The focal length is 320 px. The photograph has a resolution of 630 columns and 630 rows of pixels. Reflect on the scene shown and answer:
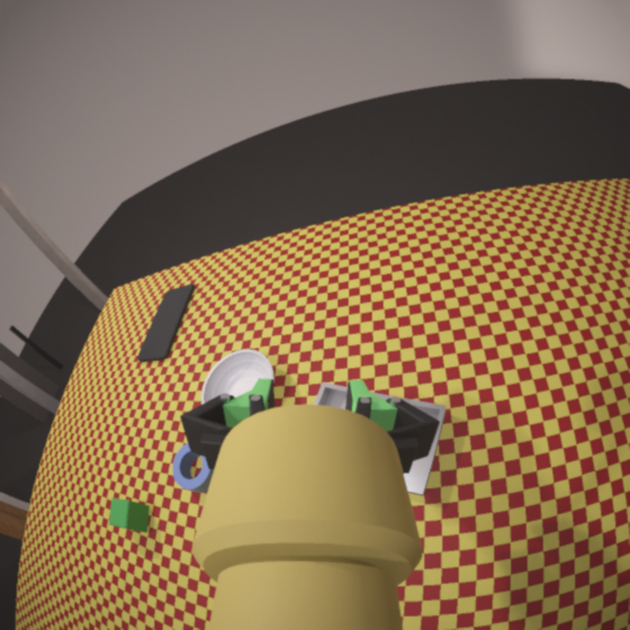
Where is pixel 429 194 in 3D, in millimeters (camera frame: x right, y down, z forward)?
(696, -737, 1737)

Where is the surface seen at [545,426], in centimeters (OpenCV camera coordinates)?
(19.5, 9.5, 20.5)

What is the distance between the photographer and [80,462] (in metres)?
0.358

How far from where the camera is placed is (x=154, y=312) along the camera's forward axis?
51.7 cm

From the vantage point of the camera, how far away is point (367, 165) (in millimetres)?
2217

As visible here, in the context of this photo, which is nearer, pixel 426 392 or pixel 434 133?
pixel 426 392

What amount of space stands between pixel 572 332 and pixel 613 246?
0.166 m

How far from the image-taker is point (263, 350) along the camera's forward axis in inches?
14.56

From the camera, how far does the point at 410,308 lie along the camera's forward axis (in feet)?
1.091

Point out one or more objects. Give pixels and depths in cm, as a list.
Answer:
- block [128, 514]: 24.9 cm
- phone [165, 324]: 46.5 cm
- bowl [236, 374]: 35.4 cm

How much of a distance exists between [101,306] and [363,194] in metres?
2.163

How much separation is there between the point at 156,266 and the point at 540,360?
8.994 ft

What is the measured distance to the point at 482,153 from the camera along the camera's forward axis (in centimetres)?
185.3

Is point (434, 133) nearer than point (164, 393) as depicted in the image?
No

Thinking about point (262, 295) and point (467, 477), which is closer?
point (467, 477)

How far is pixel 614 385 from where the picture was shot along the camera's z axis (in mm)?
191

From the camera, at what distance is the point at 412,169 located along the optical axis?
198.1 cm

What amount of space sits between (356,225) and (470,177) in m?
1.736
